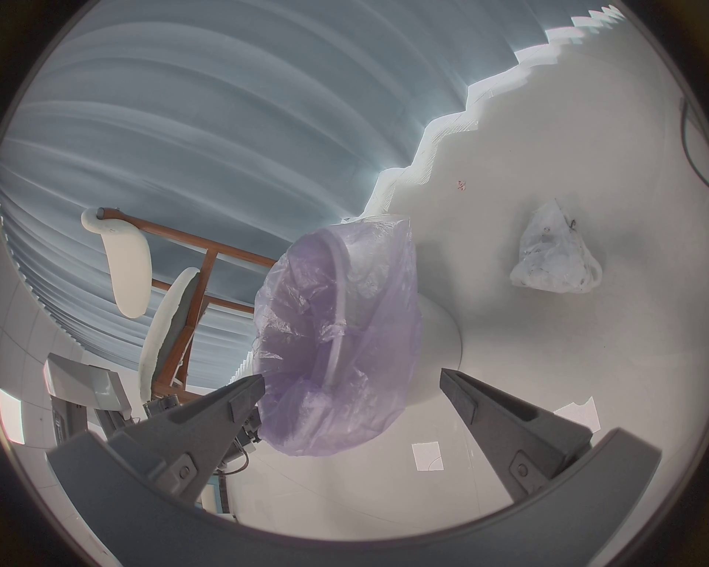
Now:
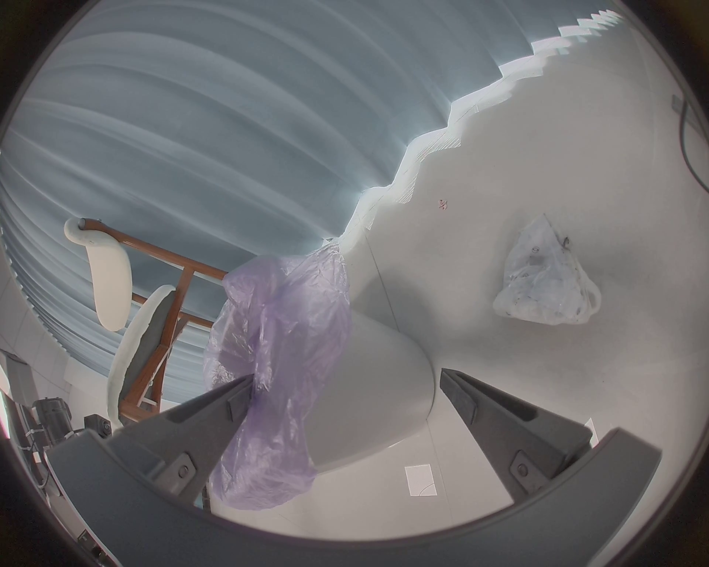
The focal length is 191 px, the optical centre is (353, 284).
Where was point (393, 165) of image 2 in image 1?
[412, 146]
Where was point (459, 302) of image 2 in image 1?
[478, 275]
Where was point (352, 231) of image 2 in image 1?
[370, 210]
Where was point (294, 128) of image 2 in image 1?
[314, 111]
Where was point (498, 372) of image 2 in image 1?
[514, 336]
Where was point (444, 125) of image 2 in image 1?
[462, 109]
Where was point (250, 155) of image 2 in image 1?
[271, 138]
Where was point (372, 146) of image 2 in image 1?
[391, 128]
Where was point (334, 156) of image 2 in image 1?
[354, 138]
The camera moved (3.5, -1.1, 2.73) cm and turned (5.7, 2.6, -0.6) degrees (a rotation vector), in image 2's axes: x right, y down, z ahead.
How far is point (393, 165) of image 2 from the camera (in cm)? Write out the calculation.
Match in image 1: (412, 146)
Lens distortion: too large to triangulate
Depth by eye ≈ 45.3 cm
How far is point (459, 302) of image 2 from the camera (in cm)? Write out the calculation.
Match in image 1: (478, 275)
Lens distortion: too large to triangulate
Depth by eye ≈ 25.9 cm
